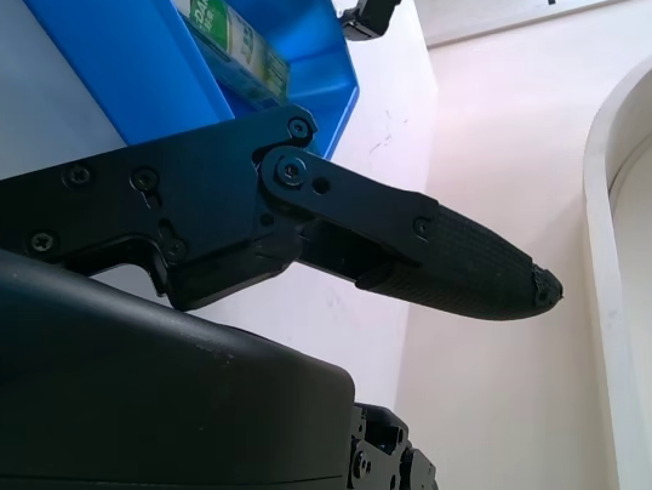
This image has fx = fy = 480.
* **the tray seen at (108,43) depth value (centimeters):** 21
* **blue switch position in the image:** No blue switch in this image
